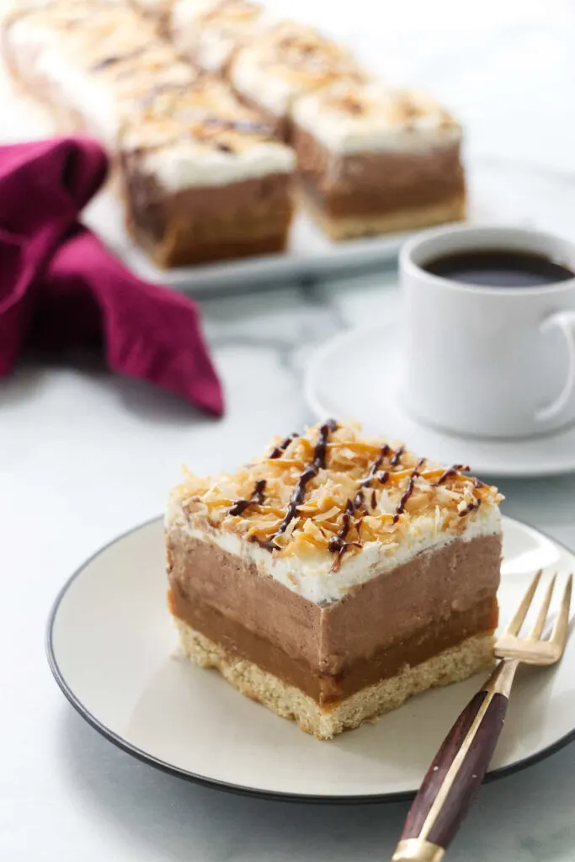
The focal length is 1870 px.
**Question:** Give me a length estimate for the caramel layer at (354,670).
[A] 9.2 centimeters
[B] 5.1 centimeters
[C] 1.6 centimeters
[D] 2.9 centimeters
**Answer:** [A] 9.2 centimeters

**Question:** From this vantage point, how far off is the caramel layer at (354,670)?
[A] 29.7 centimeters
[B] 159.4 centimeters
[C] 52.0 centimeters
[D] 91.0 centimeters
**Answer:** [C] 52.0 centimeters

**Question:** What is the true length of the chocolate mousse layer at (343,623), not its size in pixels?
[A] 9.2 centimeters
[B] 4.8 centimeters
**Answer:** [A] 9.2 centimeters

